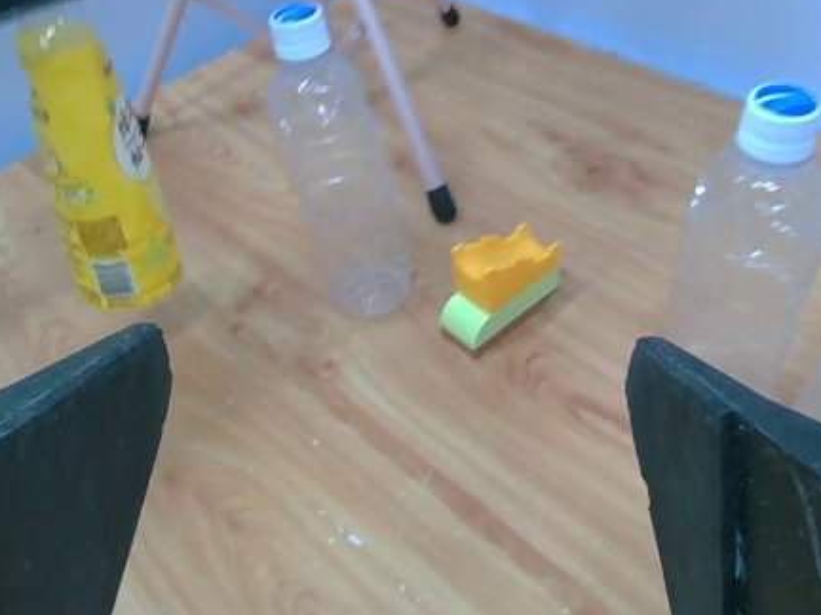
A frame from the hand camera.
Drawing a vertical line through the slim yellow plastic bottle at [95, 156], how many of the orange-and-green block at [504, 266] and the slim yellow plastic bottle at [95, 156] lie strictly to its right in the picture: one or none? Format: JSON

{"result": "one"}

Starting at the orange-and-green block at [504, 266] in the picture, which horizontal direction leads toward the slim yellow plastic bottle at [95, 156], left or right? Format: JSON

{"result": "left"}

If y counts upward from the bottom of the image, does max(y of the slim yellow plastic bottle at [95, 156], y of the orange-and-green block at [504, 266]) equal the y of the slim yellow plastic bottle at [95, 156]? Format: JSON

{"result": "yes"}

